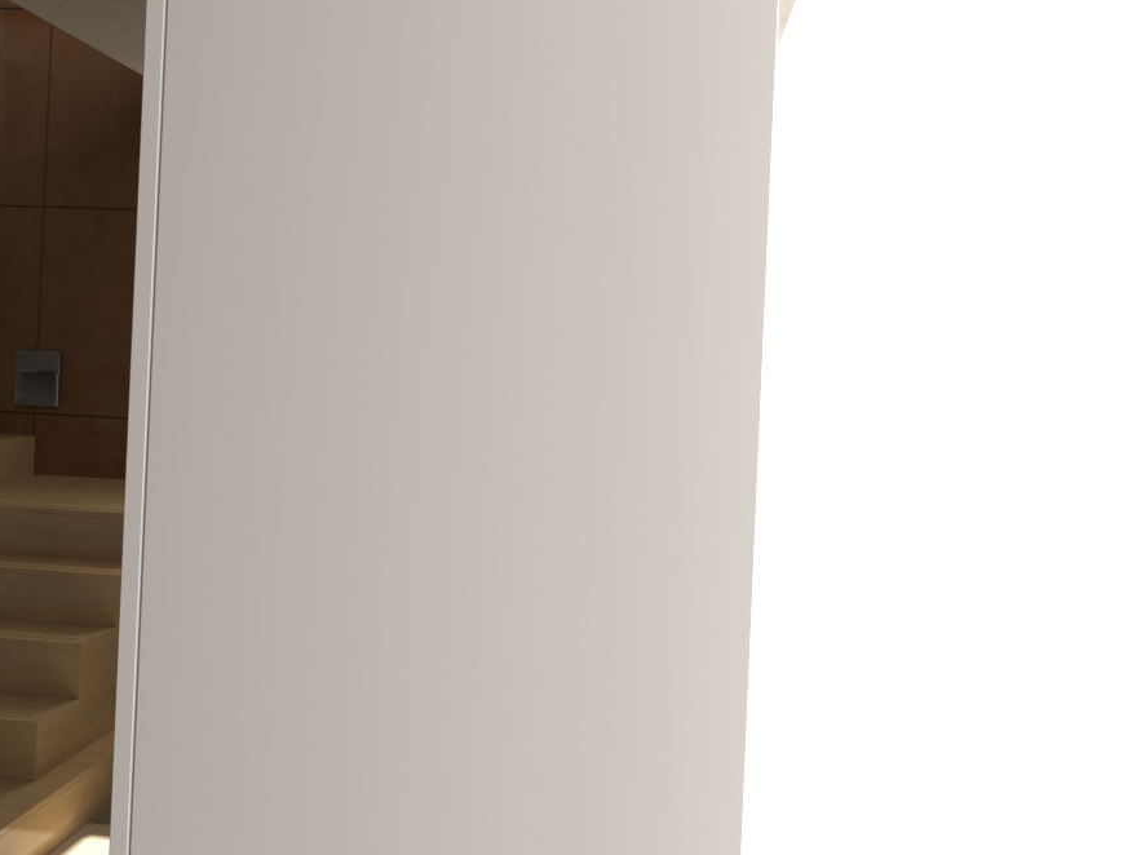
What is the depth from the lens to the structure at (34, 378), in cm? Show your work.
Opposite edges: (36, 349), (36, 406)
Physical size parallel to the image plane ≈ 26.7 cm
Size in the image = 406 − 349 = 57 px
Focal length ≈ 1150 px
Distance from the camera = focal length × physical size ÷ size in the image = 1150 × 26.7 ÷ 57 = 538.7 cm
